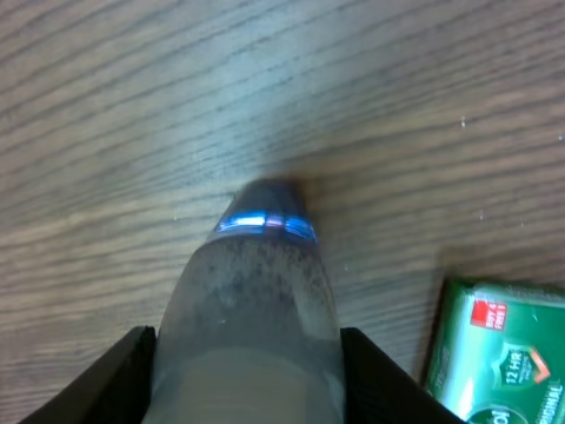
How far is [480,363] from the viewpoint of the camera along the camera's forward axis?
0.563 ft

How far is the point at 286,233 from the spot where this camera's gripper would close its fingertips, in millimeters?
34

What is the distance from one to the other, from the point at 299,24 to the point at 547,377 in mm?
183

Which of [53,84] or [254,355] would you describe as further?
[53,84]

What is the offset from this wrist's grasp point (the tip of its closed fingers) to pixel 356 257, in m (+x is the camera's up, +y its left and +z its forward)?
(0.013, -0.045, 0.095)

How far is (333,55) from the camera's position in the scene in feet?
0.553

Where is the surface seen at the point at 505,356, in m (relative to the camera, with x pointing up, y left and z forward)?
(-0.061, -0.093, 0.171)

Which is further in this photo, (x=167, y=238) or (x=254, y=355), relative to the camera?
(x=167, y=238)

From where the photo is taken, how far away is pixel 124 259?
0.625 feet

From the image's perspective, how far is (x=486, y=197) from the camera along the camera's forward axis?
7.20 inches

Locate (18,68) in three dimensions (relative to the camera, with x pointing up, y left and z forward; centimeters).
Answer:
(6.8, 12.6, 16.8)

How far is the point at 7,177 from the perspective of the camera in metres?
0.180

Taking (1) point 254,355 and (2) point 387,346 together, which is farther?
(2) point 387,346

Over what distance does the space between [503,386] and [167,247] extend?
16.3 cm

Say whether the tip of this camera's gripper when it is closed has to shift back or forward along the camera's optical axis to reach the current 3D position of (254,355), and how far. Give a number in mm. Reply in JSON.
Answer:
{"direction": "back", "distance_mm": 22}

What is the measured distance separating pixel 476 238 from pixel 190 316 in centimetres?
15.3

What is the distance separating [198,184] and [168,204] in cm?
1.8

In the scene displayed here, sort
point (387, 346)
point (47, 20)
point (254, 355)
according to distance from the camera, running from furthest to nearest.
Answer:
point (387, 346), point (47, 20), point (254, 355)

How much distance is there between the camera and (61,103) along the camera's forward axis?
0.565 ft

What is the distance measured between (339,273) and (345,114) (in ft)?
0.249

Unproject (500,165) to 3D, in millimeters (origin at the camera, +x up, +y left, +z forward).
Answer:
(21, -96, 179)

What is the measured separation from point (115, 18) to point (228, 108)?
65 mm

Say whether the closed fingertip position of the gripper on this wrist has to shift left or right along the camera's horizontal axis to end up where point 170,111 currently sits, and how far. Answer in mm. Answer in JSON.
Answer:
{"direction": "left", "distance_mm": 42}

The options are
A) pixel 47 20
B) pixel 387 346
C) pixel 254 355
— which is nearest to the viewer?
pixel 254 355

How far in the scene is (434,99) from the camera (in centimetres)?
17.3

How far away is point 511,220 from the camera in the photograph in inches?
7.30

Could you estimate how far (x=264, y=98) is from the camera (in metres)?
0.173
